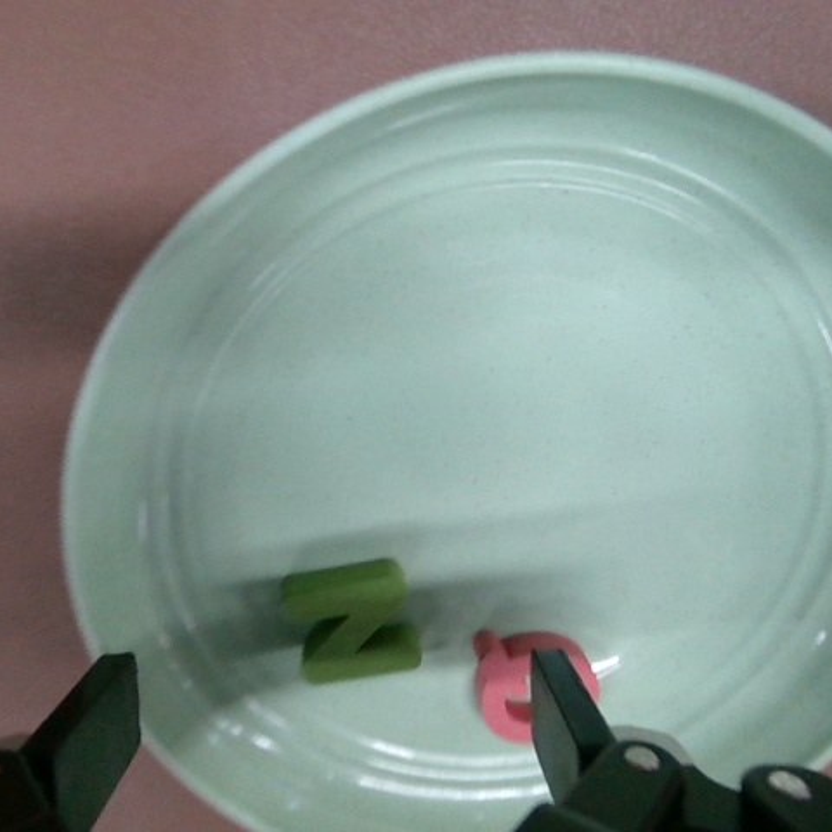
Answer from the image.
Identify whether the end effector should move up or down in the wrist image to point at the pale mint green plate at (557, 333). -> Up
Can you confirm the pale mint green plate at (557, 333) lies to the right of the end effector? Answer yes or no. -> Yes
